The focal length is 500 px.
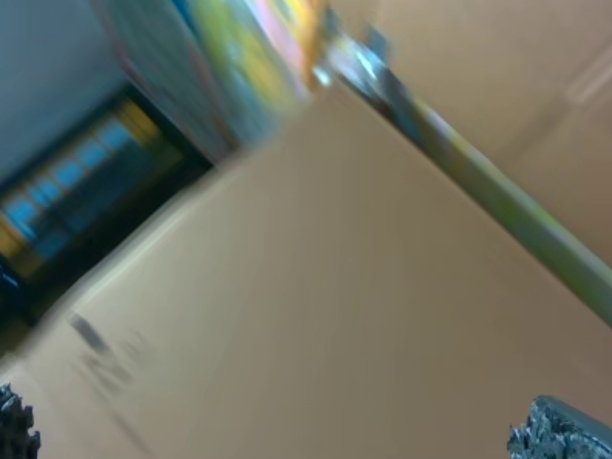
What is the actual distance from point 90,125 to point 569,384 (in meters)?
2.886

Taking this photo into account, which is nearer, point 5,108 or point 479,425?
point 479,425

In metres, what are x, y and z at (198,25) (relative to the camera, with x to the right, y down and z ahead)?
(-0.301, -0.569, 1.391)

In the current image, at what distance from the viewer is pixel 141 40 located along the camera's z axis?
1.998m

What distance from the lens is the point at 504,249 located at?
78.5cm

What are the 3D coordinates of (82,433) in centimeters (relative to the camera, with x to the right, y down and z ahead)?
(-32.8, 29.9, 71.3)

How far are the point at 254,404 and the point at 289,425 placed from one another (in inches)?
2.35

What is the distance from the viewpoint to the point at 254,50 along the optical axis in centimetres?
122.0

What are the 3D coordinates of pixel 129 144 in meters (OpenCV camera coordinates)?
(-1.062, -0.507, 2.961)

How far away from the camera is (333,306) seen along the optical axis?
765 mm

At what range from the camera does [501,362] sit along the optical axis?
2.443 feet

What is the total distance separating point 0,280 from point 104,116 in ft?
3.668

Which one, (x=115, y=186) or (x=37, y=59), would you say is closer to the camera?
(x=37, y=59)

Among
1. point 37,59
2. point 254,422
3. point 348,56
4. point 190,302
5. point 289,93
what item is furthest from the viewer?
point 37,59

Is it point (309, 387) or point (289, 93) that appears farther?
point (289, 93)

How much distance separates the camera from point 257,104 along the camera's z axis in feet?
4.820

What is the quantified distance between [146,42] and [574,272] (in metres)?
1.757

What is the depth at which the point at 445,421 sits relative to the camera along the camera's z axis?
0.722m

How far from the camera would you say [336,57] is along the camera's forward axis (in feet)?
3.039

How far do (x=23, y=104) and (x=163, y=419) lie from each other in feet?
7.325

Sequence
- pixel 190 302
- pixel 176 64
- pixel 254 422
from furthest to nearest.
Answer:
pixel 176 64, pixel 190 302, pixel 254 422

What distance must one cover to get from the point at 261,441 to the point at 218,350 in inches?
5.69

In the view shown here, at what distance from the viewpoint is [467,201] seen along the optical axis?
80.2 centimetres
